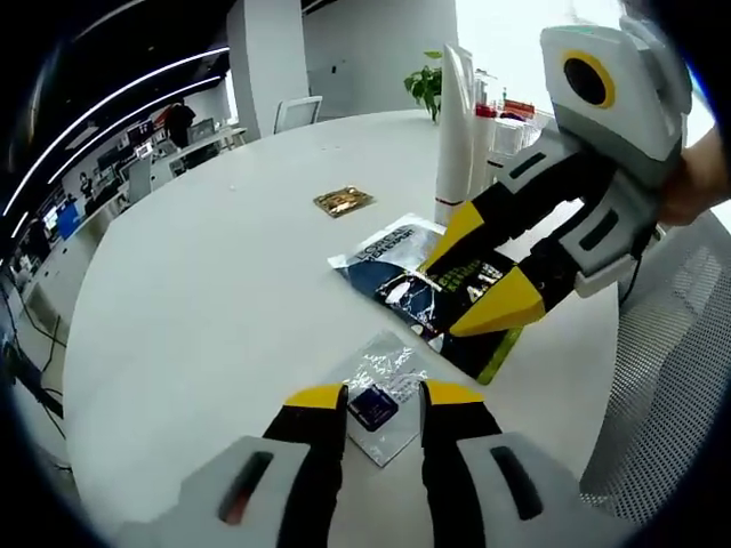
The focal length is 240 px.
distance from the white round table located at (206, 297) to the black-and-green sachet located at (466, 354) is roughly 0.230 m
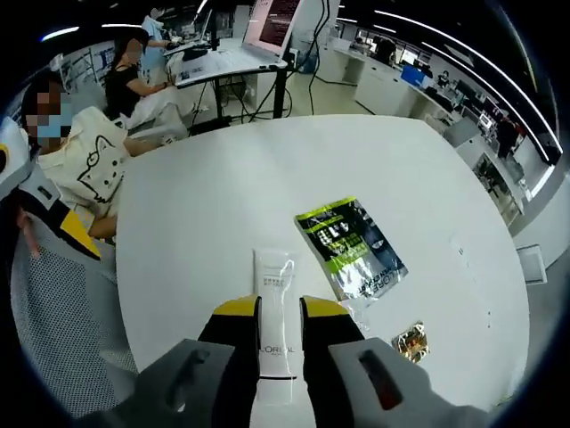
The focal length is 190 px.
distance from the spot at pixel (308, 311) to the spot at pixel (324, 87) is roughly 3.308 m
